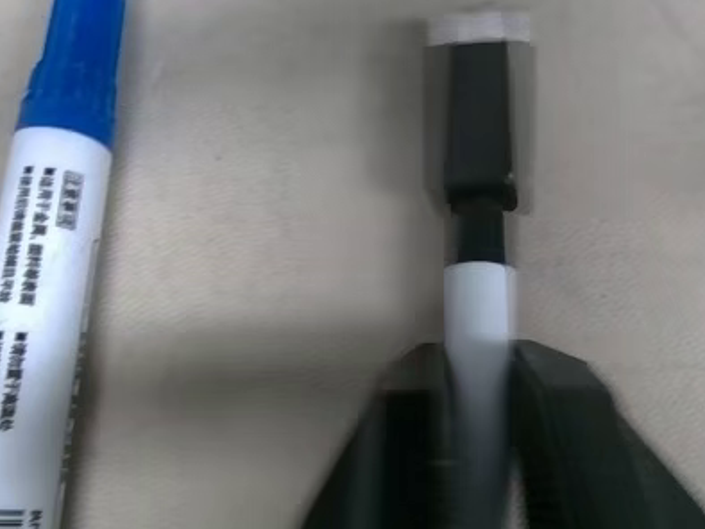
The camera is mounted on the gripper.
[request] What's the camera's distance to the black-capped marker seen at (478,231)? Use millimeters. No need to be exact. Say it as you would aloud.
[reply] Ninety-nine millimetres
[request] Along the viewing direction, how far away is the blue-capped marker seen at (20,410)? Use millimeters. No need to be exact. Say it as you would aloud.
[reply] Ninety-seven millimetres
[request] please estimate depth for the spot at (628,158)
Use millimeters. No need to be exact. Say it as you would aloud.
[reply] One hundred seven millimetres
